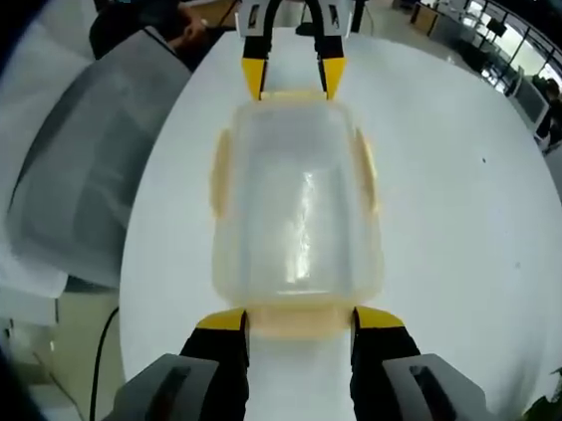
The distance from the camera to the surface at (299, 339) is 7.1 in.
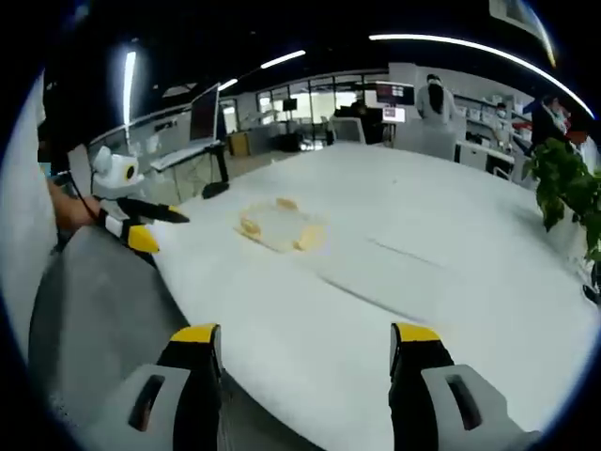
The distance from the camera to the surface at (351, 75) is 162.0 in.
